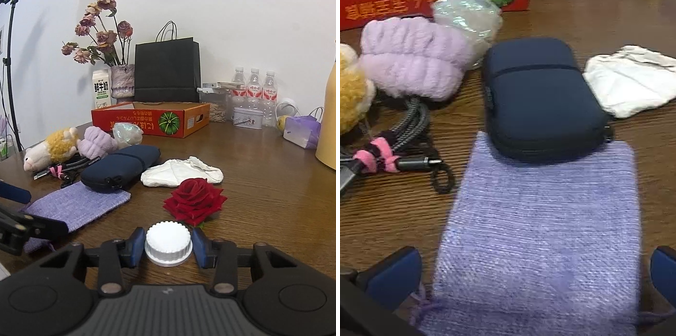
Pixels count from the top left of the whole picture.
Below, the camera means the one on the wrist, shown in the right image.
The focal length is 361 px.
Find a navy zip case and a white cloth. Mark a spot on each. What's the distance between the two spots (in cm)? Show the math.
Navy zip case: at (542, 94), depth: about 22.1 cm
White cloth: at (640, 78), depth: about 27.3 cm
Offset in the image plane: about 8.2 cm
Depth offset = 27.3 - 22.1 = 5.2 cm
Straight-line distance = sqrt(offset in the image plane^2 + depth offset^2) = sqrt(8.2^2 + 5.2^2) = 9.7 cm
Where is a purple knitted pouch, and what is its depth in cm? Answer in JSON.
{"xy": [538, 225], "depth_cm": 17.9}
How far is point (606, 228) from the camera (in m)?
0.176
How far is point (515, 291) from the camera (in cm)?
15.0
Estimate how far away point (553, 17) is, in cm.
40.3
